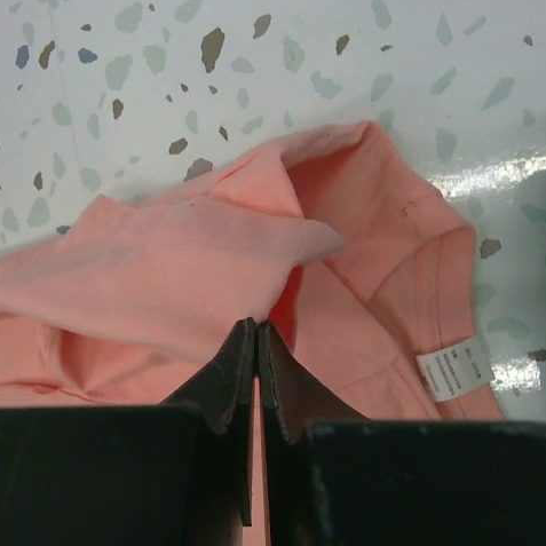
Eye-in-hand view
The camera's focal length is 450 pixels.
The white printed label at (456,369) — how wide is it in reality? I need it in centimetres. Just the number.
3.2
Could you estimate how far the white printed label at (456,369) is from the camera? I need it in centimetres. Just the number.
23.4
